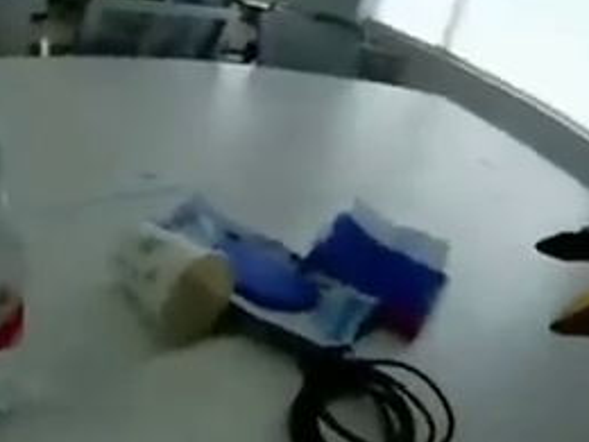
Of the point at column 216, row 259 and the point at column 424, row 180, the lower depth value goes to the point at column 216, row 259.
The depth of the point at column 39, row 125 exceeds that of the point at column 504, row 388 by 0.197 m.
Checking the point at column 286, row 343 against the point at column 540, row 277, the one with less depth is the point at column 286, row 343.
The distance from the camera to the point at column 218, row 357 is 0.344 m.
